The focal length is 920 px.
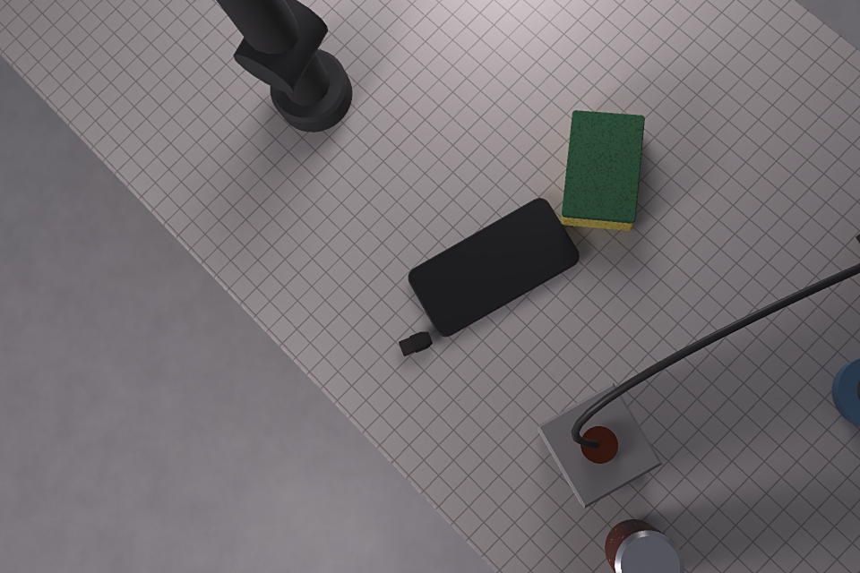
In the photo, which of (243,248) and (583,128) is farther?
(243,248)

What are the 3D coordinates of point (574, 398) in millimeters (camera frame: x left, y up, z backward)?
(-137, -107, -869)

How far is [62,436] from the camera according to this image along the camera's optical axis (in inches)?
71.95

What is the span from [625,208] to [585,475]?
27.3cm

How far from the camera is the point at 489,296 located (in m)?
0.888

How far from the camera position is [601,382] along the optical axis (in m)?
0.869

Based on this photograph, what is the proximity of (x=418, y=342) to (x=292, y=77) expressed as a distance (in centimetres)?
27.4

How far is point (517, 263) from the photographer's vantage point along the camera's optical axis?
89.1 centimetres

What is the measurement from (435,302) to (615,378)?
7.34 inches

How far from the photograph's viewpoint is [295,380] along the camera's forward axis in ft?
5.870

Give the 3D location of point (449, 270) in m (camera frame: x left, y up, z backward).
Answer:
(-0.019, 0.015, -0.898)

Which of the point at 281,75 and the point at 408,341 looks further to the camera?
the point at 408,341

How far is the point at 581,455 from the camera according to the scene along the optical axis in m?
0.714

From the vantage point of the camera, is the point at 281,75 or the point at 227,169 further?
the point at 227,169

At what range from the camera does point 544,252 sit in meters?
0.890

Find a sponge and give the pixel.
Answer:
(603, 170)

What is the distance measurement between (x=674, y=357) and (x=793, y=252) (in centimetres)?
33.5

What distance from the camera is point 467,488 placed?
86.7cm
